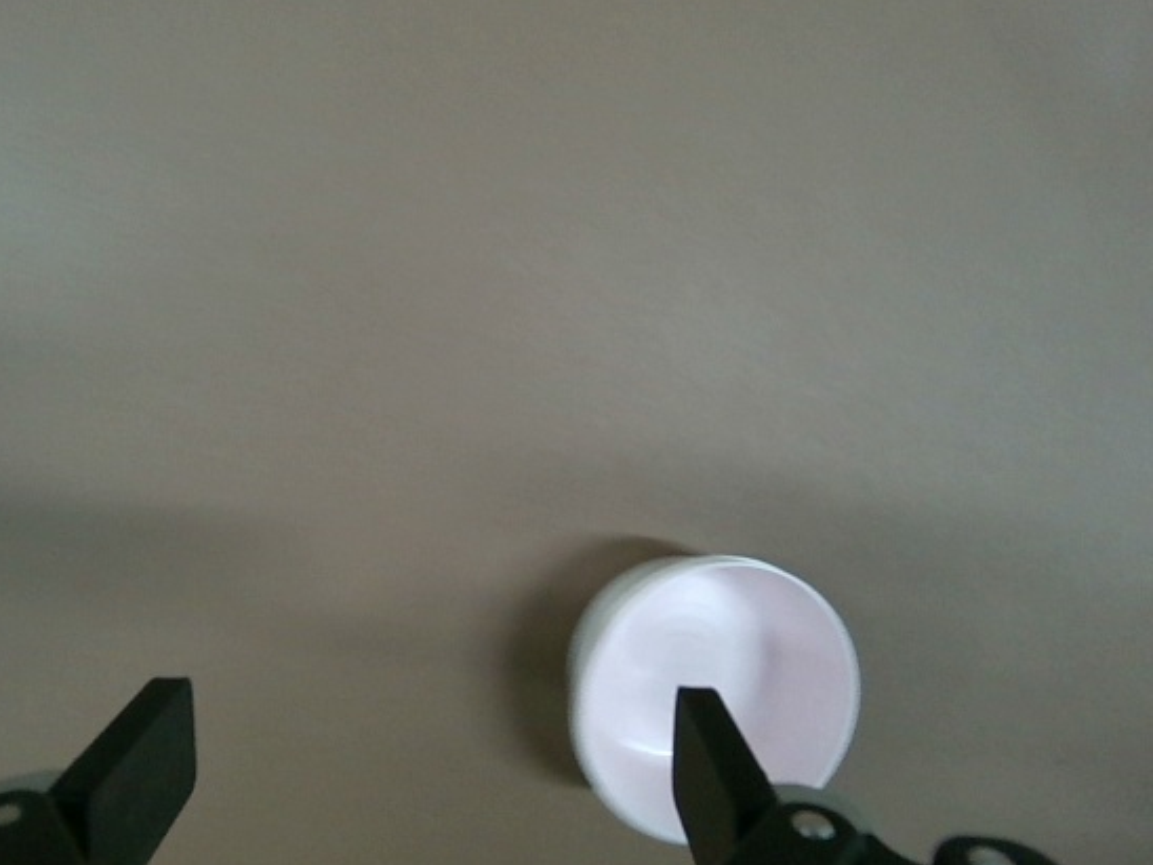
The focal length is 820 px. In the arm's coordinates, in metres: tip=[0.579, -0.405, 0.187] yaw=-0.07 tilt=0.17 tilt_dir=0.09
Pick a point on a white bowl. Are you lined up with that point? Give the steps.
White bowl: at (724, 624)
Spot straight below the gripper: (390, 544)
Error right in the picture ≈ 0.144 m
Error up in the picture ≈ -0.040 m
Picture right, in the arm's axes = (cos(yaw), sin(yaw)) = (cos(-0.07), sin(-0.07)) = (0.998, -0.070)
Picture up, in the arm's axes = (-sin(yaw), cos(yaw)) = (0.070, 0.998)
Move = error right × picture right + error up × picture up = 0.144 × (0.998, -0.070) + (-0.040) × (0.070, 0.998) = (0.141, -0.050) m
Goal = tip + move = (0.579, -0.405) + (0.141, -0.050) = (0.720, -0.455) m
Length of the move = √(0.141² + (-0.050)²) = 0.150 m
Lined up (within 0.02 m)? 0.150 ≥ 0.02, so no
